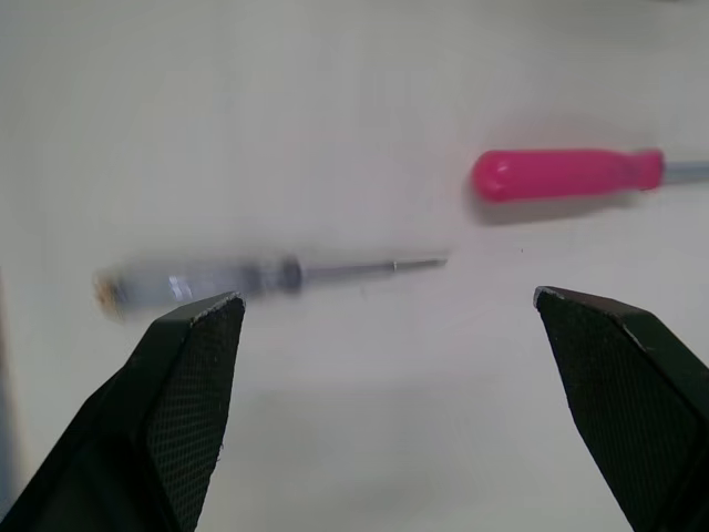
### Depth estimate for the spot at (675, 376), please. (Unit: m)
It's 0.061 m away.

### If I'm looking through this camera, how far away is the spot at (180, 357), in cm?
Its depth is about 6.7 cm.

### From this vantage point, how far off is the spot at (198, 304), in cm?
Maybe 8.9 cm.

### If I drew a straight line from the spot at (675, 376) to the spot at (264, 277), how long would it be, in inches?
Best guess: 5.3 in.

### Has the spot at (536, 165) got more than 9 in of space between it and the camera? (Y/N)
N

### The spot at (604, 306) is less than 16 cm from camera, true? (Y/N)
Y

